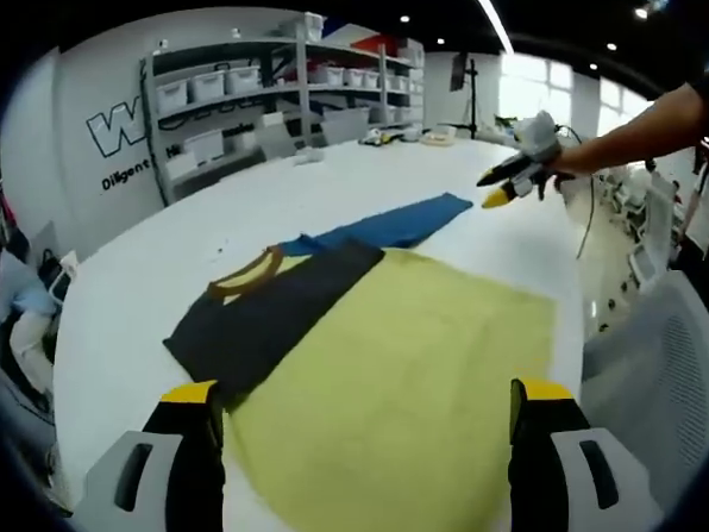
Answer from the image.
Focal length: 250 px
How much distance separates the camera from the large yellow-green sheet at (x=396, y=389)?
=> approx. 0.209 m
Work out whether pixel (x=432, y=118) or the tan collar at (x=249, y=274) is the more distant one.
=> pixel (x=432, y=118)
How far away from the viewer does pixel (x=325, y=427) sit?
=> approx. 0.182 m
